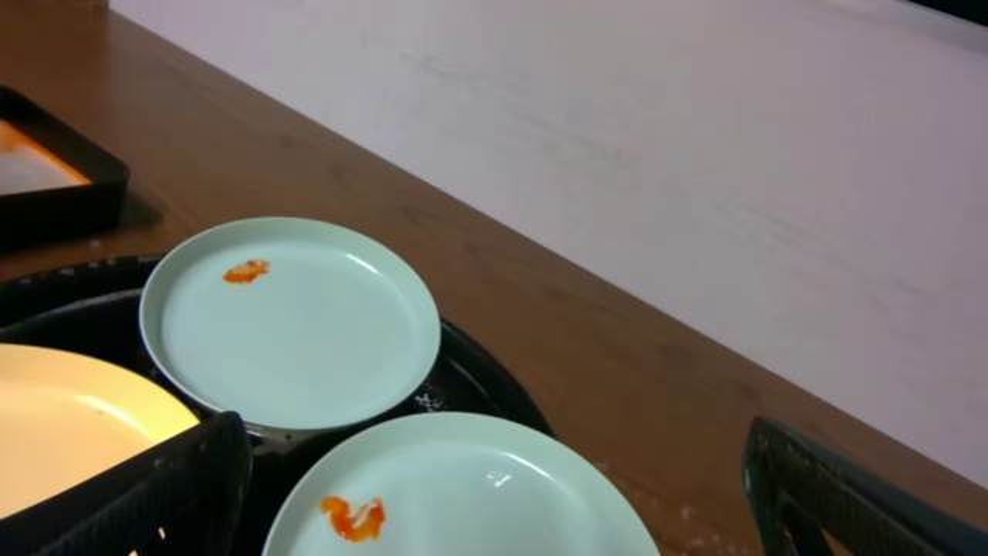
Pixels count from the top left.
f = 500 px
- finger-to-black tray seen at 70,306 gap: 12.7 inches
